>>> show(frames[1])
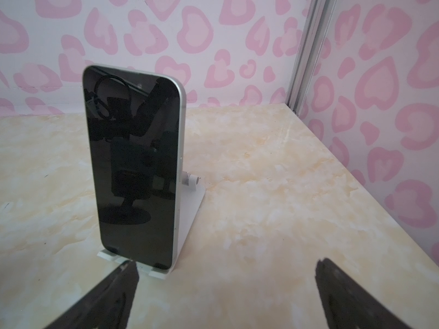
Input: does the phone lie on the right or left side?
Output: left
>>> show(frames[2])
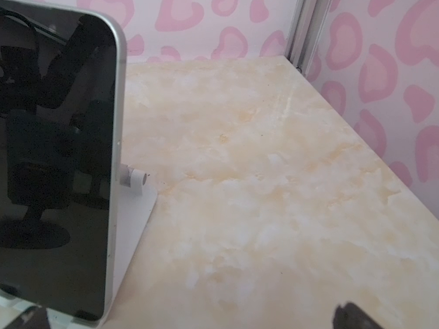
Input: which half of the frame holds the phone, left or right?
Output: left
